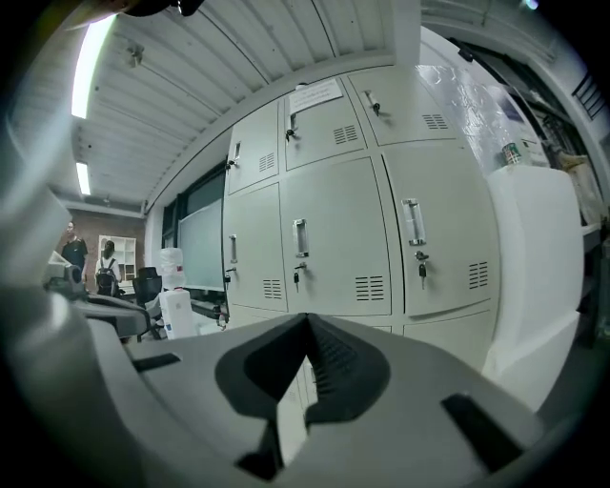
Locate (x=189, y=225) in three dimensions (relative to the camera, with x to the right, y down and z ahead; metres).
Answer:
(-2.162, -0.343, 2.187)

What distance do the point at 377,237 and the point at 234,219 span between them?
1.651 feet

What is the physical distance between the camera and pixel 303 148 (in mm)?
425

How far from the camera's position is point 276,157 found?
465 mm

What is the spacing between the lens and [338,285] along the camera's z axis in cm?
36.2

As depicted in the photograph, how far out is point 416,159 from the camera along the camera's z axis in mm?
294

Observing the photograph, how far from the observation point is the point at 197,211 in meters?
2.079

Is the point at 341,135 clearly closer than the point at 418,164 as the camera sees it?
No

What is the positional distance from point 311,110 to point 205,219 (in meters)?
2.214

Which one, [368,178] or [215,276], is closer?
[368,178]

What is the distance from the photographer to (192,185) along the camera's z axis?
7.249 feet

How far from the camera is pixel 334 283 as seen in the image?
14.45 inches

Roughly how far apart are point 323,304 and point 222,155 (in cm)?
235.2

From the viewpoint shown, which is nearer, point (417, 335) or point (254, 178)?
point (417, 335)

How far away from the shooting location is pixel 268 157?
0.481m

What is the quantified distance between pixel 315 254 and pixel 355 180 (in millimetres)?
227

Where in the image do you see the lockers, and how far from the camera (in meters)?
[334,237], 0.374 meters

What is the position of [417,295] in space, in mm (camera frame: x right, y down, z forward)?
(252, 119, 273)
